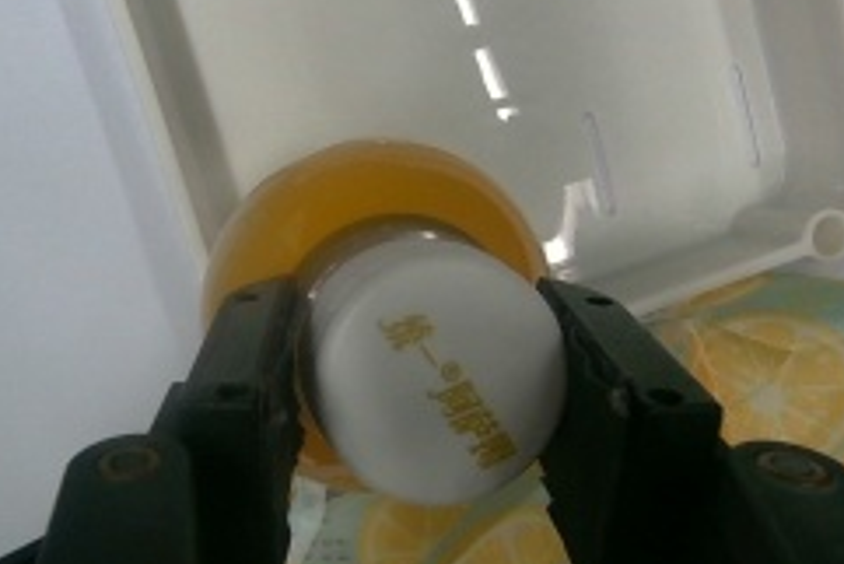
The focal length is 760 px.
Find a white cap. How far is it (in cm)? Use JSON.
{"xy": [436, 334], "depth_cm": 9.1}
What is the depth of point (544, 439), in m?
0.09
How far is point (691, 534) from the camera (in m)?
0.08
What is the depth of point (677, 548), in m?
0.08
